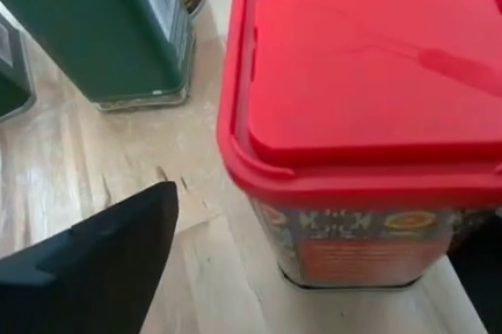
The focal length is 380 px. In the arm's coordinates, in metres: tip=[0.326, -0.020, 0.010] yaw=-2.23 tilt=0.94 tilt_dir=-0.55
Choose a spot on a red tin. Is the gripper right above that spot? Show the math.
Red tin: at (385, 104)
Spot straight below the gripper: (309, 201)
Offset right in the image ~ 0.014 m
Offset up in the image ~ -0.011 m (measured parallel to the ground, though from here the point appears above the landing spot)
Image right, in the arm's axes = (cos(yaw), sin(yaw)) = (cos(-2.23), sin(-2.23)) = (-0.612, -0.790)
Image up, in the arm's axes = (-sin(yaw), cos(yaw)) = (0.790, -0.612)
Move = offset right * image right + offset up * image up = 0.014 * (-0.612, -0.790) + (-0.011) * (0.790, -0.612) = (-0.017, -0.004) m
New position = tip + move = (0.326, -0.020) + (-0.017, -0.004) = (0.309, -0.024) m
Distance to move = sqrt((-0.017)**2 + (-0.004)**2) = 0.017 m
Lined up (within 0.02 m)? 0.017 < 0.02, so yes
